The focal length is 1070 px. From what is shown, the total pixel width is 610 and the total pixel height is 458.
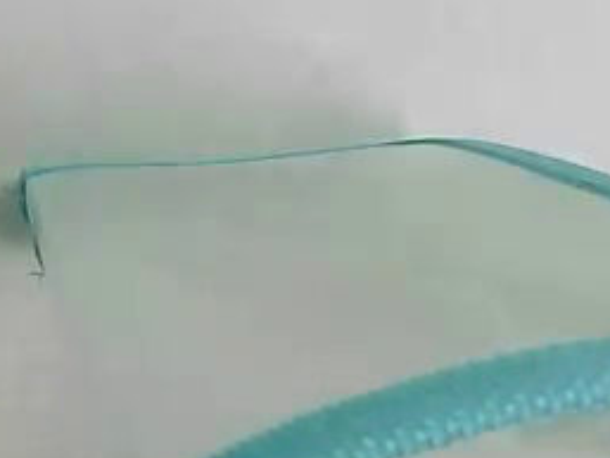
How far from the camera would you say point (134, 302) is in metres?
0.279

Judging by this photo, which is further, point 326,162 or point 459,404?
point 326,162

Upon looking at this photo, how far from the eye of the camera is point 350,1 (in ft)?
1.145

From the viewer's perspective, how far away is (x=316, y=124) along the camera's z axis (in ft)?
1.104

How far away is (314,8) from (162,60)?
51 millimetres

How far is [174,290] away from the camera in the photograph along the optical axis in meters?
0.279

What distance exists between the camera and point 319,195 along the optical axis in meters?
0.302

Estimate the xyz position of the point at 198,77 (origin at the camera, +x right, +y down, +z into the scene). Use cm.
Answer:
(-3.3, -4.6, 33.1)

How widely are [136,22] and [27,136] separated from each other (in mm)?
49

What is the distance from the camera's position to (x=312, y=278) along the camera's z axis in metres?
0.290

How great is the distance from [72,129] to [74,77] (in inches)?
0.64

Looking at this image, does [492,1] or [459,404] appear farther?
[492,1]

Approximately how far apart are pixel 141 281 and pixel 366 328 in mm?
62

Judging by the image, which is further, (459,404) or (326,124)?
(326,124)

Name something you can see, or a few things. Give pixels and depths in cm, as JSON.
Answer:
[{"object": "turquoise zipper", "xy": [561, 387], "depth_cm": 14.0}]

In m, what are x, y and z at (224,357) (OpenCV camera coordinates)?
(-0.021, 0.033, 0.277)

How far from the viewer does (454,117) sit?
34.8cm

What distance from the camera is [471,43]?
13.98 inches
